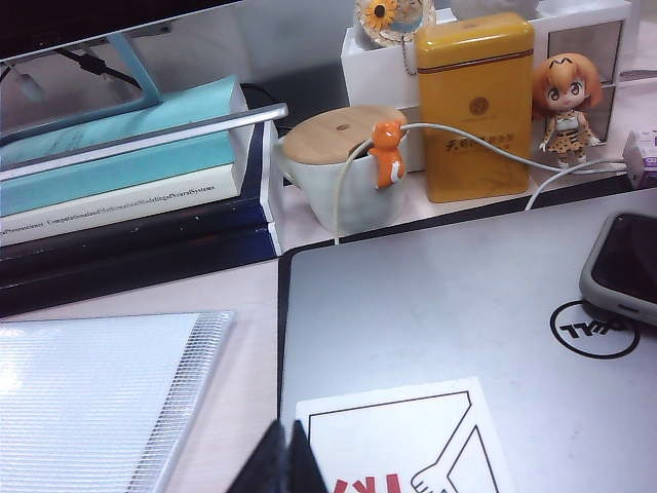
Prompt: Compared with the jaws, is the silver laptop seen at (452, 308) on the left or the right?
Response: right

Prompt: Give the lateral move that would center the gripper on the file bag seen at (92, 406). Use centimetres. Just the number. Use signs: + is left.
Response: +14.4

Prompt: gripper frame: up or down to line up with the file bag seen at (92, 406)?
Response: down

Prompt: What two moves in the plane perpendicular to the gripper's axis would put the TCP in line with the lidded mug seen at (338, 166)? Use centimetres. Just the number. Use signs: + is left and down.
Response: (-0.6, +5.0)

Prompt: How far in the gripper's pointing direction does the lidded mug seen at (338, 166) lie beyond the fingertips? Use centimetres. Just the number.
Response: 26.4

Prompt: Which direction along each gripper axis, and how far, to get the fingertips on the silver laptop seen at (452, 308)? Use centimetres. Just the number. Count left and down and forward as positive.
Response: (-7.3, +8.8, +14.8)

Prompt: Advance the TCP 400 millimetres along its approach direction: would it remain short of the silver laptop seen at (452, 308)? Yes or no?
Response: no

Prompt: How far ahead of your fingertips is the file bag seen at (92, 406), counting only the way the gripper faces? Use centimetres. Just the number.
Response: 13.2

